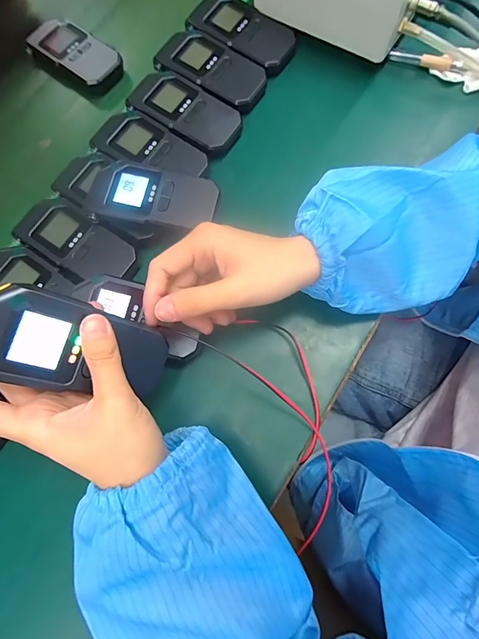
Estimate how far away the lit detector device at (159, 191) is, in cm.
33.9
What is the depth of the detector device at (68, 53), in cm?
42.9
